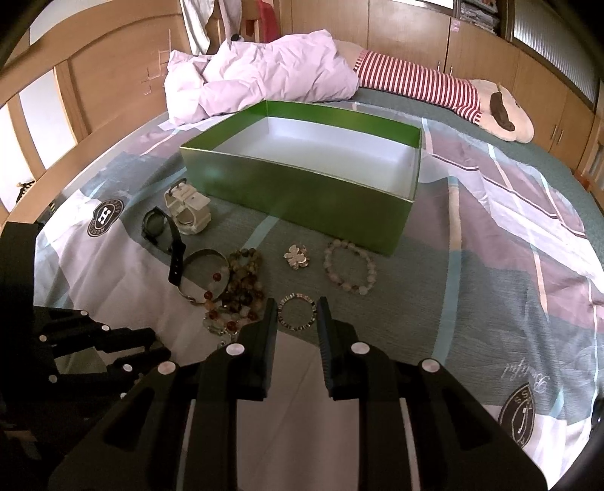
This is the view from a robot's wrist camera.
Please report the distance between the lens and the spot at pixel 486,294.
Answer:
17.9 cm, roughly.
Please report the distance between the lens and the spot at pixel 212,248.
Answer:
23.4 cm, roughly.
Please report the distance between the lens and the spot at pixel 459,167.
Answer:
34.3 cm, roughly.
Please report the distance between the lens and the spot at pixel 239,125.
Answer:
33.0 cm, roughly.
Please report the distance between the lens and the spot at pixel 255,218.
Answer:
26.0 cm, roughly.
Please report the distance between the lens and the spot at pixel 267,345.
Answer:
8.2 cm, roughly.
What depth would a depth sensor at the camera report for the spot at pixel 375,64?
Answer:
Its depth is about 66.0 cm.
